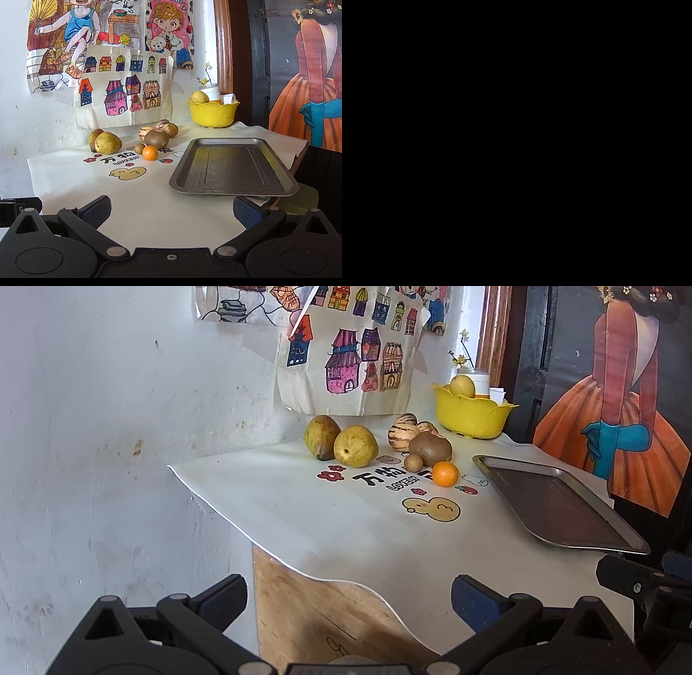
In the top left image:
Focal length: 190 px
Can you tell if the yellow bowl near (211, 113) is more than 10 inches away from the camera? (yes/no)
Yes.

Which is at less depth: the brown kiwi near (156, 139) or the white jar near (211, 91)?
The brown kiwi.

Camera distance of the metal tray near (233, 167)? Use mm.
Approx. 357 millimetres.

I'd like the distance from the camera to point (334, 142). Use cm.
Approx. 64.7 centimetres.

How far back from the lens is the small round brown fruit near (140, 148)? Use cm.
Approx. 44.0 centimetres.

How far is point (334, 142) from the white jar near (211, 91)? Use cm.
Approx. 65.0 centimetres.

